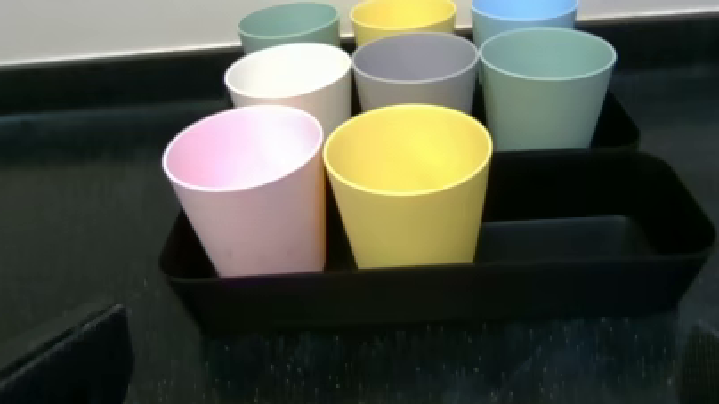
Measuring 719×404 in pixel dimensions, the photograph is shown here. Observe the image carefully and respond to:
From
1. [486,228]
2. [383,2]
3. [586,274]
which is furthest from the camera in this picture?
[383,2]

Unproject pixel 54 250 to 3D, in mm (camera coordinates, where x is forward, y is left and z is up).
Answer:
(409, 212, -33)

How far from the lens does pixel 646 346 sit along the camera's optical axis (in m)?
0.298

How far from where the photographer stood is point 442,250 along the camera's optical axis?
0.295 m

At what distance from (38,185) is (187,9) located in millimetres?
215

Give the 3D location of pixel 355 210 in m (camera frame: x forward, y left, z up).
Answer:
(0.290, 0.002, -0.004)

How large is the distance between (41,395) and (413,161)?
281 millimetres

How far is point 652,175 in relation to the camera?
346 mm

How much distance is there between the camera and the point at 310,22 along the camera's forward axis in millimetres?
495

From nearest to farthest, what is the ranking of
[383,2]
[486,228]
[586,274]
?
[586,274], [486,228], [383,2]

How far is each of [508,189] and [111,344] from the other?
30.0 cm

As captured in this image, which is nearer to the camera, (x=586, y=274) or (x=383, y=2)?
(x=586, y=274)

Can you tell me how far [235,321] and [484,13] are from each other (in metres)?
0.299

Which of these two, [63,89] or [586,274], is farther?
[63,89]

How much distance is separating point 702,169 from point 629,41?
7.02 inches

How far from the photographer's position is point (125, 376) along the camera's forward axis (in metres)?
0.104

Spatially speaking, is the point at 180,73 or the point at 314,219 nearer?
the point at 314,219

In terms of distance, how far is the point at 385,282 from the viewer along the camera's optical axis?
0.297m

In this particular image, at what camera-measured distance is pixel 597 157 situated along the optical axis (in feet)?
1.147

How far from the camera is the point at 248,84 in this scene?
396 mm

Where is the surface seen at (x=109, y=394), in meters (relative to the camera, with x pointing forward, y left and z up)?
(0.099, 0.042, -0.032)

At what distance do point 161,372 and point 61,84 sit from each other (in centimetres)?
38.8

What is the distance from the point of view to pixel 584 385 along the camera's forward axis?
0.927ft
